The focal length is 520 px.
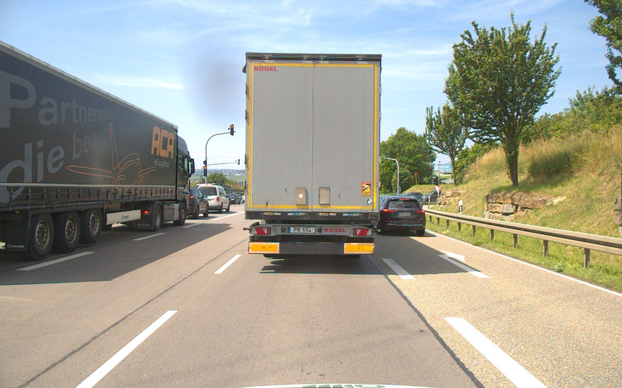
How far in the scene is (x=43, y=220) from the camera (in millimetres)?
10978

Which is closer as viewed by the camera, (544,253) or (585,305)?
(585,305)

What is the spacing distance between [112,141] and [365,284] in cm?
903

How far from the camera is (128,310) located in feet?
22.0

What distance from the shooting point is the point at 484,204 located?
25962 millimetres

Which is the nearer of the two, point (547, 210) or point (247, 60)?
point (247, 60)

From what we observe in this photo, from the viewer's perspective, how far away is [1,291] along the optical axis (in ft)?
25.4

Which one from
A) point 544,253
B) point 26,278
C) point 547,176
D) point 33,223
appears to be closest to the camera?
point 26,278

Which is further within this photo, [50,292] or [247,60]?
[247,60]

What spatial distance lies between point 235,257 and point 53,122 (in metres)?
4.81

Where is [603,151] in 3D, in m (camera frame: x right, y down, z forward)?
(11.22, -1.48, 20.44)

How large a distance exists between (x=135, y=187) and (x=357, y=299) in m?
10.9

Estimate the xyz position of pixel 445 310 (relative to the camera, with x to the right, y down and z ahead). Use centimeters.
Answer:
(173, 153, 701)

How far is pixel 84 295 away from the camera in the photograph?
761cm

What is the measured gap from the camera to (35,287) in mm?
8196

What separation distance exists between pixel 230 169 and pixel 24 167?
4052mm

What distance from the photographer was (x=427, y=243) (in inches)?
641

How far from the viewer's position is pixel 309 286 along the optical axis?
855 centimetres

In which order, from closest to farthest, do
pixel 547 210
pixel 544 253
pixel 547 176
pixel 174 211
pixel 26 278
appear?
pixel 26 278 → pixel 544 253 → pixel 547 210 → pixel 174 211 → pixel 547 176

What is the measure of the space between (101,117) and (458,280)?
32.3 ft

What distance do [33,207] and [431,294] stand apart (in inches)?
314

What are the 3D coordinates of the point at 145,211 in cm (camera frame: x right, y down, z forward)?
(-603, 69, 1853)

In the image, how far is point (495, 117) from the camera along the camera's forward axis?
22616mm
